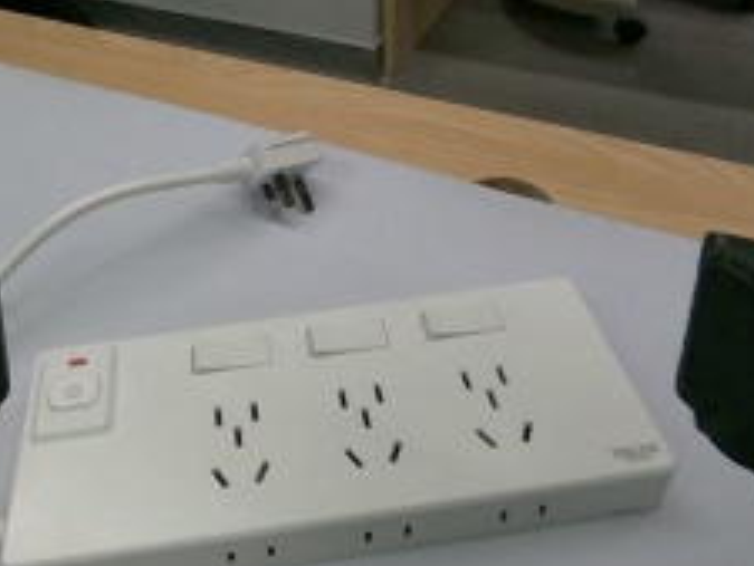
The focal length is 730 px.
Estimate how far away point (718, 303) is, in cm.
8.5
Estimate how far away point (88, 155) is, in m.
0.42
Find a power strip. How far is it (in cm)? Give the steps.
Position in the image: (417, 420)
Endpoints: (17, 480), (634, 392)
Size in pixels = sqrt((634 - 17)^2 + (480 - 392)^2) = 623 px
True size ≈ 21.0 cm
Depth = focal length * true size / size in pixels = 730 * 21.0 / 623 = 24.6 cm
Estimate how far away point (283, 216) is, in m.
0.37
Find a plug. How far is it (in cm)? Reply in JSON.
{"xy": [279, 159], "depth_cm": 35.1}
